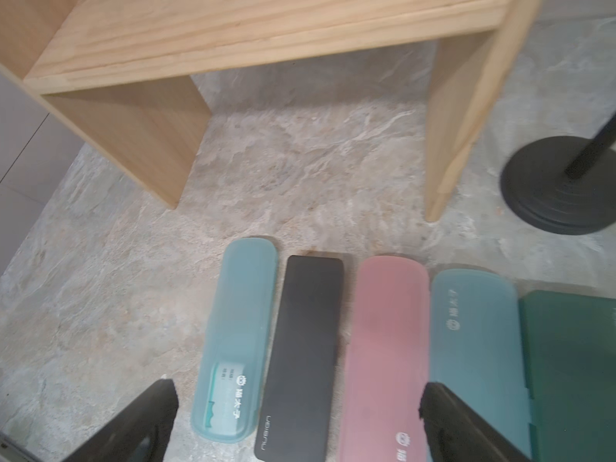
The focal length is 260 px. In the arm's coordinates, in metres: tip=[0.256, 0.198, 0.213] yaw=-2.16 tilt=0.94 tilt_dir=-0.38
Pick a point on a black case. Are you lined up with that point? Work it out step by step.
Black case: pixel (299, 384)
Spot straight below the gripper: (349, 384)
Offset right in the image ~ -0.052 m
Offset up in the image ~ 0.000 m
Image right, in the arm's axes = (cos(yaw), sin(yaw)) = (cos(-2.16), sin(-2.16)) = (-0.556, -0.831)
Image up, in the arm's axes = (-sin(yaw), cos(yaw)) = (0.831, -0.556)
Move = offset right * image right + offset up * image up = -0.052 * (-0.556, -0.831) + 0.000 * (0.831, -0.556) = (0.029, 0.043) m
Target = tip + move = (0.256, 0.198) + (0.029, 0.043) = (0.285, 0.241) m
Length of the move = sqrt(0.029**2 + 0.043**2) = 0.052 m
Lined up (within 0.02 m)? 0.052 >= 0.02, so no
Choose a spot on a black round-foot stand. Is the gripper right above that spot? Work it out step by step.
Black round-foot stand: pixel (563, 206)
Spot straight below the gripper: (349, 384)
Offset right in the image ~ 0.233 m
Offset up in the image ~ 0.158 m
Image right, in the arm's axes = (cos(yaw), sin(yaw)) = (cos(-2.16), sin(-2.16)) = (-0.556, -0.831)
Image up, in the arm's axes = (-sin(yaw), cos(yaw)) = (0.831, -0.556)
Move = offset right * image right + offset up * image up = 0.233 * (-0.556, -0.831) + 0.158 * (0.831, -0.556) = (0.002, -0.281) m
Target = tip + move = (0.256, 0.198) + (0.002, -0.281) = (0.258, -0.083) m
Length of the move = sqrt(0.002**2 + (-0.281)**2) = 0.281 m
Lined up (within 0.02 m)? 0.281 >= 0.02, so no
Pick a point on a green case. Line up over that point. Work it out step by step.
Green case: pixel (591, 417)
Spot straight below the gripper: (349, 384)
Offset right in the image ~ 0.188 m
Offset up in the image ~ -0.019 m
Image right, in the arm's axes = (cos(yaw), sin(yaw)) = (cos(-2.16), sin(-2.16)) = (-0.556, -0.831)
Image up, in the arm's axes = (-sin(yaw), cos(yaw)) = (0.831, -0.556)
Move = offset right * image right + offset up * image up = 0.188 * (-0.556, -0.831) + (-0.019) * (0.831, -0.556) = (-0.120, -0.146) m
Target = tip + move = (0.256, 0.198) + (-0.120, -0.146) = (0.136, 0.052) m
Length of the move = sqrt((-0.120)**2 + (-0.146)**2) = 0.189 m
Lined up to begin with (within 0.02 m)? 0.189 >= 0.02, so no
